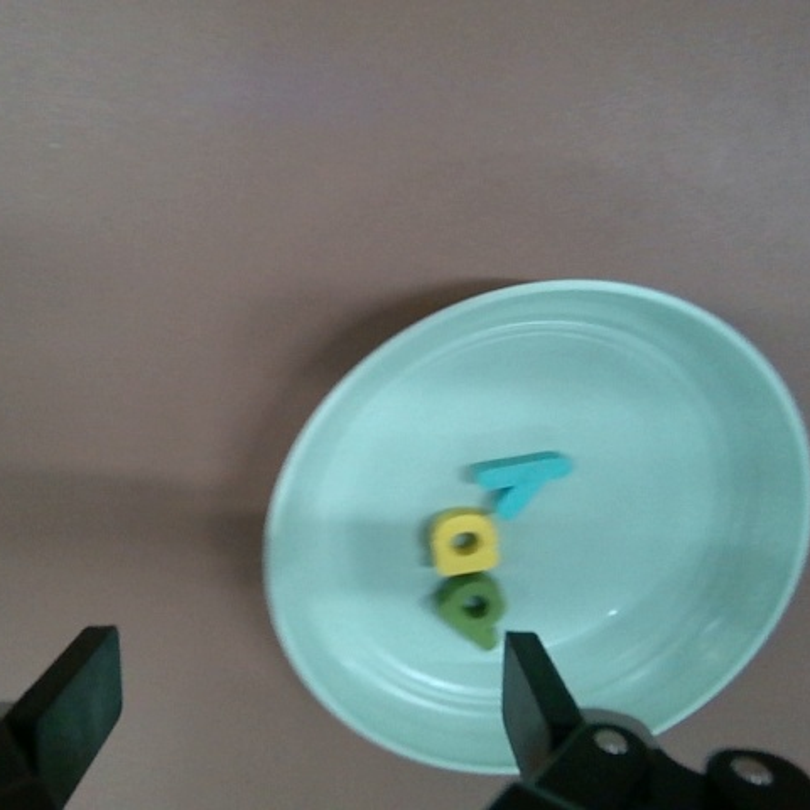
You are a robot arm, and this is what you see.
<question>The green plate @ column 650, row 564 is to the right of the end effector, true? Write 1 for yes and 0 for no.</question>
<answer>1</answer>
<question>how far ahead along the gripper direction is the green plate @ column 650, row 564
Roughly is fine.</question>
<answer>About 4 in.</answer>
